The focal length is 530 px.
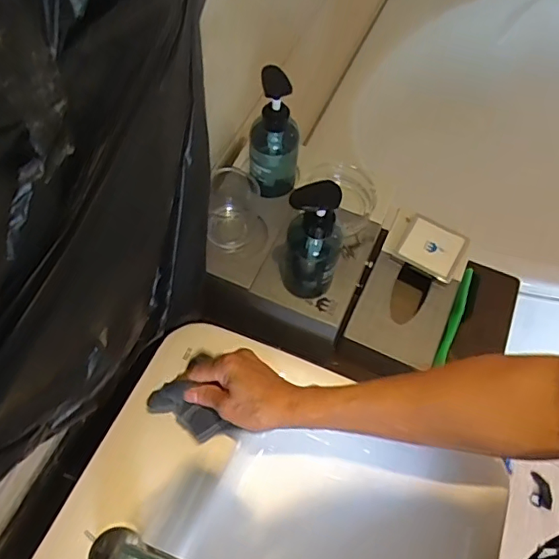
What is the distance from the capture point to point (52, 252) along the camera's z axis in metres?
0.36

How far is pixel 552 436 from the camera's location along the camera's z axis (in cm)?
41.0

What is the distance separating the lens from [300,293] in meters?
0.66

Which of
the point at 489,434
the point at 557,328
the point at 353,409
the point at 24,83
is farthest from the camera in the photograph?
the point at 557,328

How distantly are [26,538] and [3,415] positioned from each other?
31.1 centimetres

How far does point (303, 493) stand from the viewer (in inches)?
25.79

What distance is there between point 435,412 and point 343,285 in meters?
0.25

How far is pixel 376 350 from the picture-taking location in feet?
2.28

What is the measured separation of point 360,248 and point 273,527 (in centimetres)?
37.2

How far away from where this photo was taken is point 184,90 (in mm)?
483

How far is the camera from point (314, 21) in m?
1.50

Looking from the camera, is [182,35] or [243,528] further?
[243,528]

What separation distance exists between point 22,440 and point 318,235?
0.34 metres

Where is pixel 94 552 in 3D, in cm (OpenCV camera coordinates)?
(-15.4, 22.8, 43.8)

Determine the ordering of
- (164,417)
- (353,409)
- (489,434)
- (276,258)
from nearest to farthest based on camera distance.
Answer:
(489,434) < (353,409) < (164,417) < (276,258)

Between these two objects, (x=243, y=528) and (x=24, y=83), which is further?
(x=243, y=528)

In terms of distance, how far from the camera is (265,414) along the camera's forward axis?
1.659ft

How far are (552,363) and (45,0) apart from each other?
0.44 meters

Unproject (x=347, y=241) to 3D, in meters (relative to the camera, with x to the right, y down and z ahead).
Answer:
(0.092, -0.051, 0.710)

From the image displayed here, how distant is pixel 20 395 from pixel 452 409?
0.34m

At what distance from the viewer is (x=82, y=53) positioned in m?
0.32

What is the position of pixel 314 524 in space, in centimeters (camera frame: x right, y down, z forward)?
(4.4, 30.3, 65.1)
